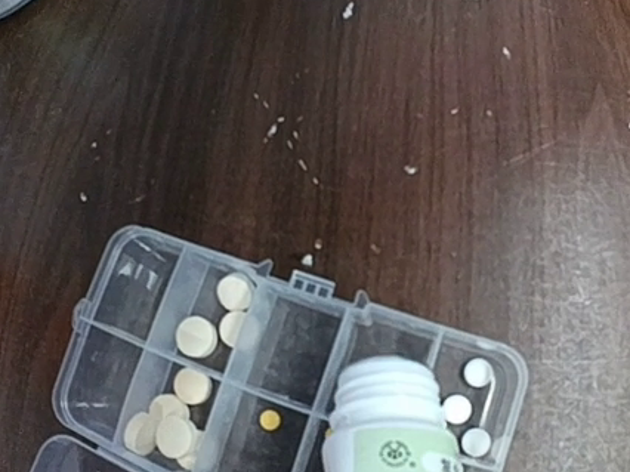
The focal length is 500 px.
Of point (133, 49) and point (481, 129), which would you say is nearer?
point (481, 129)

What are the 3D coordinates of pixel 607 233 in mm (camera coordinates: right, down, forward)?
(95, -2, 143)

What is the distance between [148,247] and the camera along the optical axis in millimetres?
152

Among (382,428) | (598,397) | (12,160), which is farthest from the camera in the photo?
(12,160)

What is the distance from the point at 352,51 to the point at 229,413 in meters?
0.133

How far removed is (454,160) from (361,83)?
4.5 centimetres

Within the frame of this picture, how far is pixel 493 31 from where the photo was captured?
0.175 metres

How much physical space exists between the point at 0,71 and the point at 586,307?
0.273 metres

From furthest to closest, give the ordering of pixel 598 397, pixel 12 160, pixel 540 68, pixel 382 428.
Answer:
pixel 12 160 > pixel 540 68 > pixel 598 397 > pixel 382 428

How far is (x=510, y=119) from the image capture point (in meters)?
0.161

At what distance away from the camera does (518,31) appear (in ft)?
0.570

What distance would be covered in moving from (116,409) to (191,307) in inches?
1.56

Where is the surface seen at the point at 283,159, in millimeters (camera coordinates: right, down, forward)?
(-11, -26, 167)

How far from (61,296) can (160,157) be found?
0.199ft

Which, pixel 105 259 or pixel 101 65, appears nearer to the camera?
pixel 105 259

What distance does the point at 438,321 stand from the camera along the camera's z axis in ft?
0.465

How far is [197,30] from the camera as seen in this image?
194 millimetres

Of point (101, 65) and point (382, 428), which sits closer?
point (382, 428)

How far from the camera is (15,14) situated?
224mm

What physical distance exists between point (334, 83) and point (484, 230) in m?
0.075

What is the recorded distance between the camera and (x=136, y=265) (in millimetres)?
153

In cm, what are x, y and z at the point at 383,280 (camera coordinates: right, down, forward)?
(2.1, 1.3, 14.8)

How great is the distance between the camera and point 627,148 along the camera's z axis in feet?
0.497
